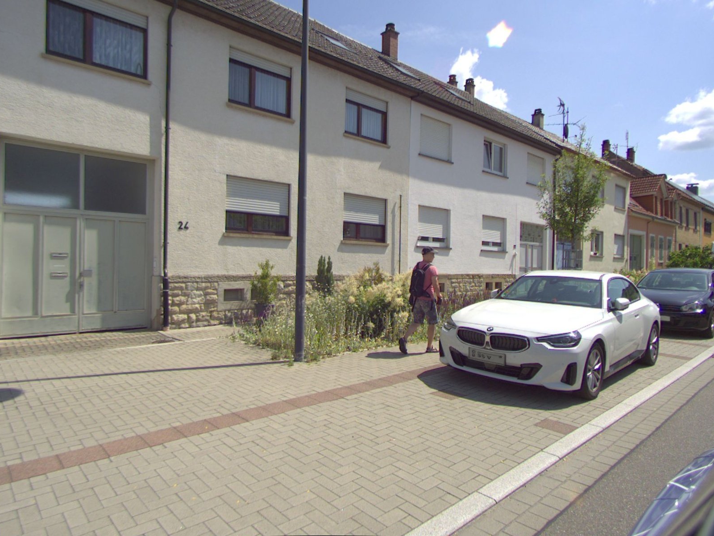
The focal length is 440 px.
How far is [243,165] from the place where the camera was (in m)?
10.3

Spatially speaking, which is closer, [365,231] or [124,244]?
[124,244]

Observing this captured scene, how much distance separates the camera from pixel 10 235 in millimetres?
7454

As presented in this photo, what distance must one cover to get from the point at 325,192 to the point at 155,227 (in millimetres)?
4614

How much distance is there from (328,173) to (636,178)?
3026 cm

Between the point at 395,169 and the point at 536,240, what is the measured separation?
31.8 ft

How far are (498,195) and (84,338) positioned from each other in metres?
15.1

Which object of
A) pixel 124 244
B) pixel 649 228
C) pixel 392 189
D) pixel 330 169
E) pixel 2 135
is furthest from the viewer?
pixel 649 228

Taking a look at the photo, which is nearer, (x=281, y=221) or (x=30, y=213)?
(x=30, y=213)

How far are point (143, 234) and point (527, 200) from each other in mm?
15861

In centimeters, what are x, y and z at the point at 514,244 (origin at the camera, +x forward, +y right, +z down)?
(1879, 647, -91)

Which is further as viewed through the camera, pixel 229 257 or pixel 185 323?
pixel 229 257

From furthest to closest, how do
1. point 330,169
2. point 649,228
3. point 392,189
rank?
point 649,228 > point 392,189 > point 330,169

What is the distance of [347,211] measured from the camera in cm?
1266

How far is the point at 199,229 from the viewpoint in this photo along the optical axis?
31.4 feet

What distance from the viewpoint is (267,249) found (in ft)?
35.2

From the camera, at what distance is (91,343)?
291 inches

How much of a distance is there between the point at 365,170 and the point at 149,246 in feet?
21.1

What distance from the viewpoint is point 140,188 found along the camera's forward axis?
9644 mm

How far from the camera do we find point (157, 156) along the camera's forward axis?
8.94 metres

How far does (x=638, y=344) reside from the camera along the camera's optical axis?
21.2 ft

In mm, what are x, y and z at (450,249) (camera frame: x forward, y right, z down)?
(15868, 3273, -628)

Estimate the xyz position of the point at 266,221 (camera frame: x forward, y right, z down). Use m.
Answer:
(11.33, -2.36, -1.15)
